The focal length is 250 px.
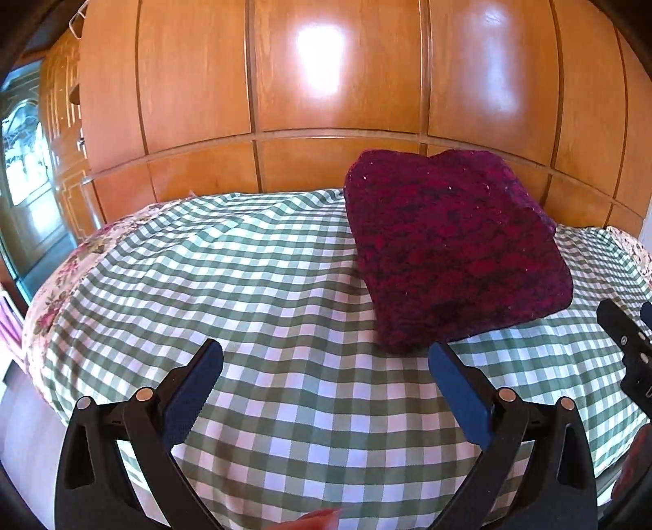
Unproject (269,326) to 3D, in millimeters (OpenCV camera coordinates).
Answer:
(-57, 52, 249)

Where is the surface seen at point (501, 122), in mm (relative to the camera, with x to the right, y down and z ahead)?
(398, -346, 393)

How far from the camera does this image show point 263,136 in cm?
49.8

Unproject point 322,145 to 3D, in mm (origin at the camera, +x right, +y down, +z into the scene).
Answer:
(-6, -283, 502)

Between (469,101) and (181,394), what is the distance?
2.055ft

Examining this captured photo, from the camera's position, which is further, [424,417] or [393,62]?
[393,62]

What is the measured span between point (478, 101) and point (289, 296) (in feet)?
1.80

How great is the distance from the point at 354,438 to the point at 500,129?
2.094ft

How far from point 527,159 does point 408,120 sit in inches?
12.94

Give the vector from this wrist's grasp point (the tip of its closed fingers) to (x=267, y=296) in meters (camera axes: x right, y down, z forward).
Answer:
(-0.067, -0.011, 0.155)

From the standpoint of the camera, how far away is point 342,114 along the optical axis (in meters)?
0.45

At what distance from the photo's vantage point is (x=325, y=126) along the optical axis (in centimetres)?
47.4

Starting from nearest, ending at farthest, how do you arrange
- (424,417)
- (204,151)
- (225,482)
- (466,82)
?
(225,482) < (424,417) < (466,82) < (204,151)

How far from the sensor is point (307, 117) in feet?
1.52

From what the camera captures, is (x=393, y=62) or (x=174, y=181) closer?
(x=393, y=62)

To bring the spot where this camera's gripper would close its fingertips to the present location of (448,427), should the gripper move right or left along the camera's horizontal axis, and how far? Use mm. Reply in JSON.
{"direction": "right", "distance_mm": 97}

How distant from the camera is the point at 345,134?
48.5 centimetres

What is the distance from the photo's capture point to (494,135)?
1.379ft

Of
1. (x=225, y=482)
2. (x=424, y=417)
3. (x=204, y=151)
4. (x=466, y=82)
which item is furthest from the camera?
(x=204, y=151)

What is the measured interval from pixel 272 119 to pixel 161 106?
319 mm

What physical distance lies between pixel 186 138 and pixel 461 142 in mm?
658

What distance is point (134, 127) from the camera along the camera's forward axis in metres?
0.47

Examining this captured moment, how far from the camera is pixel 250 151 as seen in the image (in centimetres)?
52.4

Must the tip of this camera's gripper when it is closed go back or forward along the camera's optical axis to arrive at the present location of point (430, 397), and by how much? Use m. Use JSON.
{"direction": "forward", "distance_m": 0.050}

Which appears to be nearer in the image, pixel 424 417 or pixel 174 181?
pixel 424 417

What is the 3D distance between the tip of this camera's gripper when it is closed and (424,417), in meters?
0.12

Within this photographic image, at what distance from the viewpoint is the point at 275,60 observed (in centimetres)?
37.8
